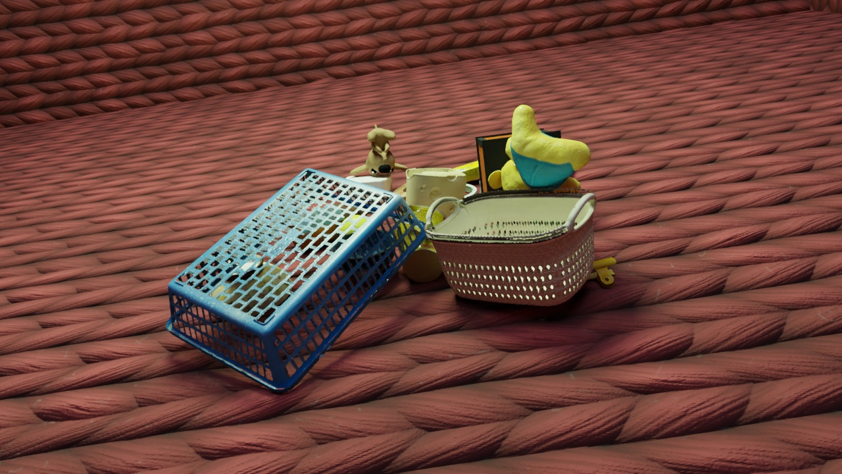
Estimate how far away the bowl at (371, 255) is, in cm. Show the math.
Edge pixels: (346, 273), (387, 232)
Physical span ≈ 10.1 cm
Apparent span = √((387 - 346)² + (273 - 232)²) = 58 px
Focal length ≈ 600 px
Depth = focal length × physical span / apparent span = 600 × 10.1 / 58 = 104.5 cm
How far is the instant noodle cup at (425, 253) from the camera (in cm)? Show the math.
Edge pixels: (424, 206), (422, 283)
Physical span ≈ 13.1 cm
Apparent span = √((424 - 422)² + (283 - 206)²) = 77 px
Depth = focal length × physical span / apparent span = 600 × 13.1 / 77 = 102.1 cm
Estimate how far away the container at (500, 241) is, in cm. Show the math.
Edge pixels: (425, 236), (594, 236)
Physical span ≈ 25.1 cm
Apparent span = 594 - 425 = 169 px
Depth = focal length × physical span / apparent span = 600 × 25.1 / 169 = 89.1 cm
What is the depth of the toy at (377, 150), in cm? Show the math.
Edge pixels: (353, 169), (407, 169)
Physical span ≈ 12.2 cm
Apparent span = 407 - 353 = 54 px
Depth = focal length × physical span / apparent span = 600 × 12.2 / 54 = 135.6 cm
